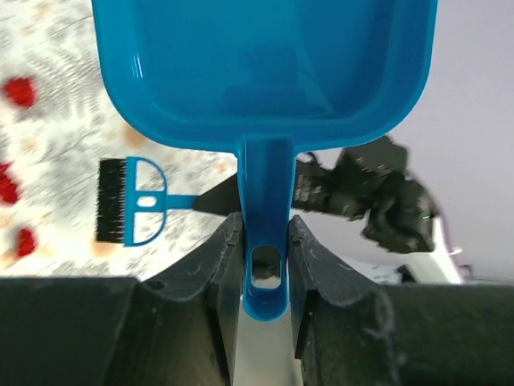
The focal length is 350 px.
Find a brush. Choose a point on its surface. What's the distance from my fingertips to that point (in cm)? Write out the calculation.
Where the fingertips would meet: at (264, 220), depth: about 14.9 cm
Brush: at (120, 198), depth: about 40.9 cm
Forward = object depth - fingertip depth = 40.9 - 14.9 = 26.0 cm
Right of the fingertips: about -17.4 cm
Down from the fingertips: about 0.9 cm
Total distance = sqrt(forward^2 + right^2 + down^2) = sqrt(26.0^2 + (-17.4)^2 + 0.9^2) = 31.3 cm
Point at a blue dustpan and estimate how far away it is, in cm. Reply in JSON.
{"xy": [264, 60], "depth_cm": 13.7}
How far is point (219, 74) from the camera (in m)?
0.139
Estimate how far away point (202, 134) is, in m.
0.132
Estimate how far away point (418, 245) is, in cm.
40.5
